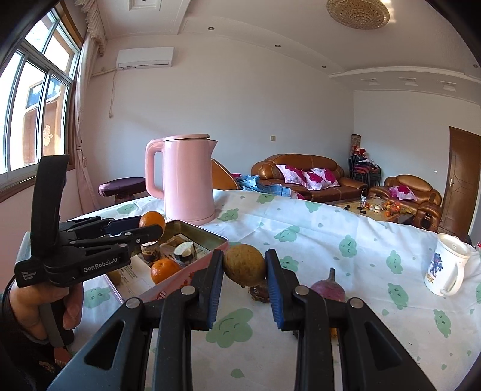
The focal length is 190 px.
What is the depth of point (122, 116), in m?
1.829
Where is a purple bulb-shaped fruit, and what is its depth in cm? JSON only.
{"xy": [328, 287], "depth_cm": 19.5}
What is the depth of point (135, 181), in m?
1.851
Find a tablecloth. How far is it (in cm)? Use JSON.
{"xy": [346, 229], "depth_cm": 38.3}
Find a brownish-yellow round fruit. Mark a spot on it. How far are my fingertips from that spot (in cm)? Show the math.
Where the fingertips would meet: at (244, 258), depth ≈ 12.9 cm
Brownish-yellow round fruit: at (244, 265), depth ≈ 10.5 cm
Ahead = object depth − fingertip depth = 10.5 − 12.9 = -2.4 cm
Right of the fingertips ≈ 0.0 cm
Down from the fingertips ≈ -0.2 cm
Total distance = √(ahead² + right² + down²) = √((-2.4)² + 0.0² + (-0.2)²) = 2.4 cm
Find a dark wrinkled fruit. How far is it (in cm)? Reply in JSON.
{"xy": [259, 293], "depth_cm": 22.2}
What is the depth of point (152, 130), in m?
2.086
